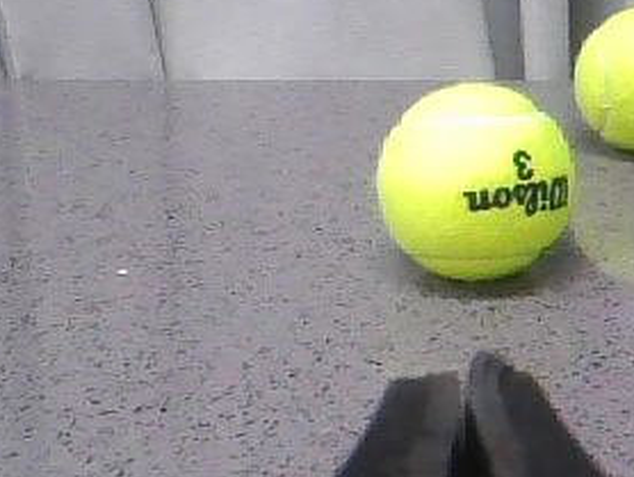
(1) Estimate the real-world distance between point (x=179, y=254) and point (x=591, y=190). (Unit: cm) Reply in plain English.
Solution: Looks like 17.5 cm.
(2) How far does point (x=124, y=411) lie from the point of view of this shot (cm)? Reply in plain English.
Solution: Point (x=124, y=411) sits about 33.3 cm away.
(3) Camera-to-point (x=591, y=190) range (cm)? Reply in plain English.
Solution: 47.1 cm, roughly.
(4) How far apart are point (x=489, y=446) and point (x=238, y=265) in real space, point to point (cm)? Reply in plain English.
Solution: About 32.8 cm apart.
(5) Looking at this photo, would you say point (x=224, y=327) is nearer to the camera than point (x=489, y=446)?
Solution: no
